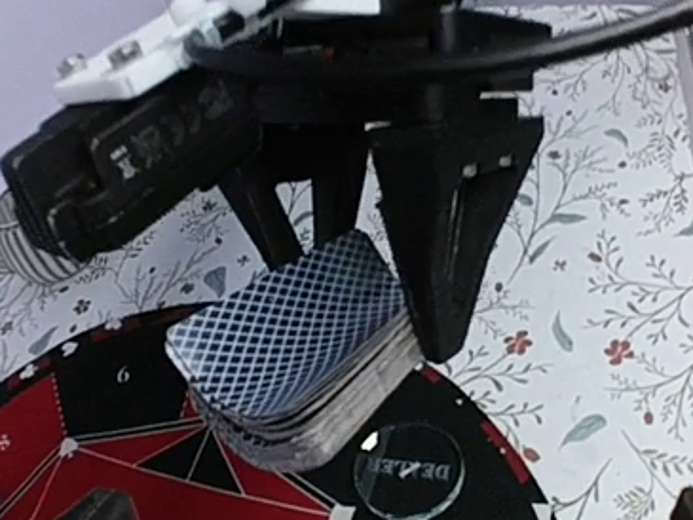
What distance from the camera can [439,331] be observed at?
0.610ft

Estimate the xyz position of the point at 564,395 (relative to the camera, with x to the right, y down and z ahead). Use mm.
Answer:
(125, 80, 355)

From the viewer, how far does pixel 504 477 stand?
329mm

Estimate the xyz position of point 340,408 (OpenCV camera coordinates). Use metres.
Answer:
(-0.002, 0.038, 0.162)

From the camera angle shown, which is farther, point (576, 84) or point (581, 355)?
point (576, 84)

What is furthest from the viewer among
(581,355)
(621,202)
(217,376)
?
(621,202)

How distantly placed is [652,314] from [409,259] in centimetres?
27.0

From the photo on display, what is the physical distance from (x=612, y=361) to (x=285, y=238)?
9.66 inches

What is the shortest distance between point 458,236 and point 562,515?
199 mm

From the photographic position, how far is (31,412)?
44.1cm

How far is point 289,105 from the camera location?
0.549 ft

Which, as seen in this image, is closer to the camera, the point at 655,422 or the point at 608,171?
the point at 655,422

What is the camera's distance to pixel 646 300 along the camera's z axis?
38.3cm

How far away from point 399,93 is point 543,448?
0.26 meters

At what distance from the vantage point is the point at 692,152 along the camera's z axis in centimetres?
46.3

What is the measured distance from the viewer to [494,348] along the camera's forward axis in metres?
0.39

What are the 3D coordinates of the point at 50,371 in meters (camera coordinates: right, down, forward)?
(-0.230, 0.089, 0.466)

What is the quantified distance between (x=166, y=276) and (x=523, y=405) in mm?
300

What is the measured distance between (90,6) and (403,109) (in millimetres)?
764

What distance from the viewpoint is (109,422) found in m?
0.42

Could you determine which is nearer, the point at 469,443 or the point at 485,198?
the point at 485,198

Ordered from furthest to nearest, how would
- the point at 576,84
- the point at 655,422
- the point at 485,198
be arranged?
the point at 576,84
the point at 655,422
the point at 485,198

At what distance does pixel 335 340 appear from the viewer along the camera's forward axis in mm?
175
